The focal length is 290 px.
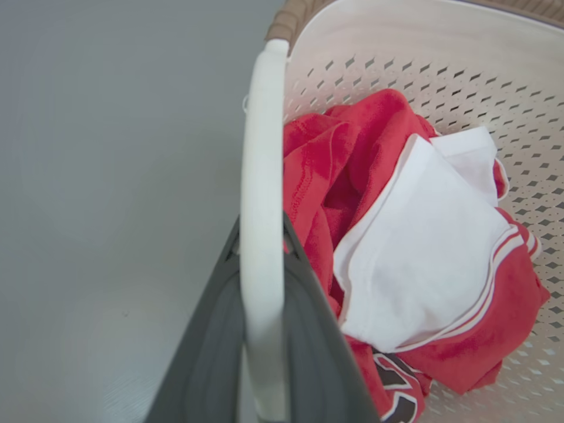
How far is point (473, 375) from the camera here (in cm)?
20.6

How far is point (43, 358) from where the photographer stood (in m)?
0.194

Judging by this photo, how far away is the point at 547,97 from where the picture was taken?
0.215m

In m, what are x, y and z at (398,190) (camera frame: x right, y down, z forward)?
(0.070, -0.013, 0.179)

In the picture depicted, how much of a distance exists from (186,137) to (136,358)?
0.615ft

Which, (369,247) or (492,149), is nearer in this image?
(369,247)

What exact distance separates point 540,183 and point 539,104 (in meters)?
0.067

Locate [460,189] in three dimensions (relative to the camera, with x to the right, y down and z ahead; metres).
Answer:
(0.119, -0.015, 0.201)

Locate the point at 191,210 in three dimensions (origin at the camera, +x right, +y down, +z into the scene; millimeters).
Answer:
(-78, -2, 240)

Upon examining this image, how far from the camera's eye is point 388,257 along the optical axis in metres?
0.176

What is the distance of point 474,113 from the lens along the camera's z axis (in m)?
0.244

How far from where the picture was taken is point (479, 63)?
8.18 inches

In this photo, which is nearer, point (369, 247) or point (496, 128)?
point (369, 247)

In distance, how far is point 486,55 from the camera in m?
0.200

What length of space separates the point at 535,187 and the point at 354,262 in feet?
0.652

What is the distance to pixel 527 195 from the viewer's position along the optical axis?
0.259m

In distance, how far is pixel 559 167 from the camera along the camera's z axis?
0.237 metres

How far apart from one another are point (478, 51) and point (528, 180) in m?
0.127

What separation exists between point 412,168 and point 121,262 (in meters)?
0.224

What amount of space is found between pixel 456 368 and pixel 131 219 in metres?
0.265
